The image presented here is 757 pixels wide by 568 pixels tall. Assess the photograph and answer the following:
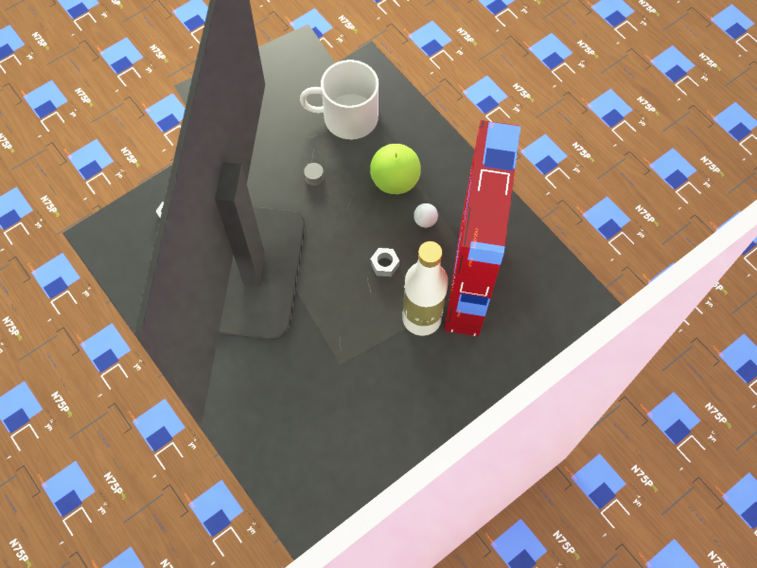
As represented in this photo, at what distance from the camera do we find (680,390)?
2.156 metres

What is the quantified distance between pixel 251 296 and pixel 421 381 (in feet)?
0.956

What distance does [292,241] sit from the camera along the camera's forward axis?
55.90 inches

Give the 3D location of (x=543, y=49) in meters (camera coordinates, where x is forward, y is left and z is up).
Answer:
(2.558, -0.469, 0.665)

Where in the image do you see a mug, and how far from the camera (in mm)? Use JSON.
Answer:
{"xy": [347, 92], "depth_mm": 1534}

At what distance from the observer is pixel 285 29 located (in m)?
2.583

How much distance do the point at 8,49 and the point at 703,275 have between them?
219.9 centimetres

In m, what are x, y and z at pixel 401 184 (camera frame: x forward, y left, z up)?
(1.414, -0.036, 0.157)

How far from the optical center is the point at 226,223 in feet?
3.948

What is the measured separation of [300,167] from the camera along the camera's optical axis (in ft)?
4.876

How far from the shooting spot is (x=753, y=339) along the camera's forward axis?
2209mm

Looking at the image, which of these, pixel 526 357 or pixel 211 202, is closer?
pixel 211 202

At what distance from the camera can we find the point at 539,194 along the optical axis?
2.370 meters

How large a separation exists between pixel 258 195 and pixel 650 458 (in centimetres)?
117.2

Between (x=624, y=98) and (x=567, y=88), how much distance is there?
15.8cm

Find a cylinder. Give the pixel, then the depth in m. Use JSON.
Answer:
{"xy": [313, 174], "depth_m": 1.455}

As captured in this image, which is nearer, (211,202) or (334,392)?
(211,202)

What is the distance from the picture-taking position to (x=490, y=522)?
79.99 inches

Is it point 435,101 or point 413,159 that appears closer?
point 413,159
